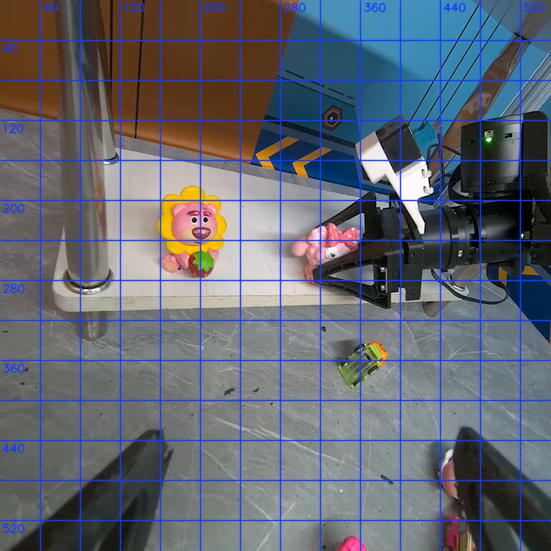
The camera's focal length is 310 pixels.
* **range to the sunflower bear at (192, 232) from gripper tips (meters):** 0.196
